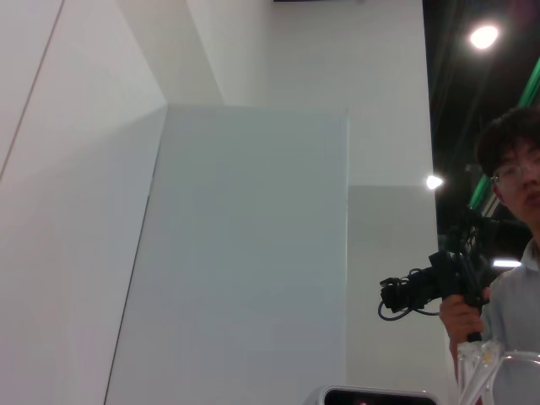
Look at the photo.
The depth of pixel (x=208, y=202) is 1003 millimeters.
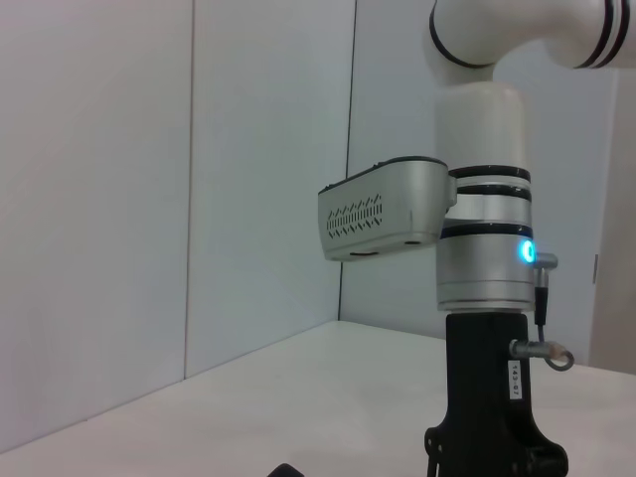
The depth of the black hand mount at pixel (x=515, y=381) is 362 millimeters.
